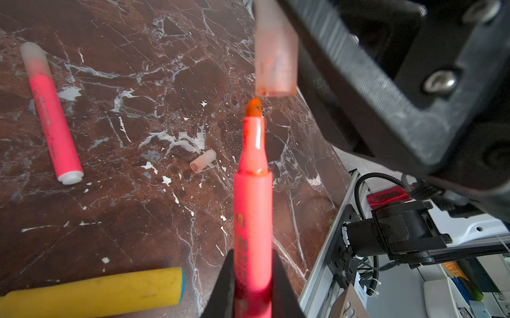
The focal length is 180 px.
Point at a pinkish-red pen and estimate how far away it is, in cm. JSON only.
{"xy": [252, 198], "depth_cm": 6.2}
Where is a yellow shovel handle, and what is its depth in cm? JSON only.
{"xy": [96, 289], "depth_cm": 12.1}
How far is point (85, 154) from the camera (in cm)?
16.9
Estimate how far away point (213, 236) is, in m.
0.21
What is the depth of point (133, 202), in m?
0.17
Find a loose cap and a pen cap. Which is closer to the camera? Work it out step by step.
Loose cap: pixel (202, 164), depth: about 23.0 cm
Pen cap: pixel (275, 55), depth: about 5.9 cm
Compare the depths: 5.9 < 23.0
Closer: pen cap
